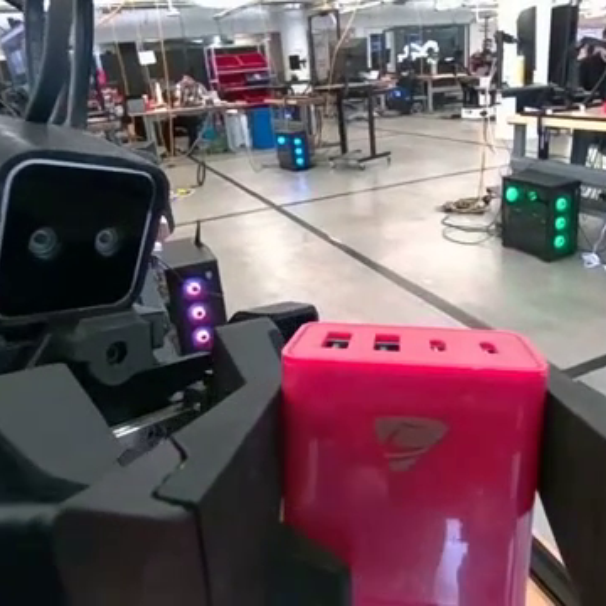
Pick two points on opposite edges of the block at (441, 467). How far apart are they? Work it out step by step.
Physical size ≈ 4.3 cm
Edges: (286, 461), (538, 471)
Apparent size = √((538 − 286)² + (471 − 461)²) = 252 px
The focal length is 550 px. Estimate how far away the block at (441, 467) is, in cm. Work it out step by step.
Depth = focal length × physical size / apparent size = 550 × 4.3 / 252 = 9.4 cm
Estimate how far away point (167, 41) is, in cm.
568.1
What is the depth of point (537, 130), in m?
3.528
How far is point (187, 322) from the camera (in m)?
2.412
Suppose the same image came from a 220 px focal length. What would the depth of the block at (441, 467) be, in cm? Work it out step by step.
Depth = focal length × physical size / apparent size = 220 × 4.3 / 252 = 3.8 cm
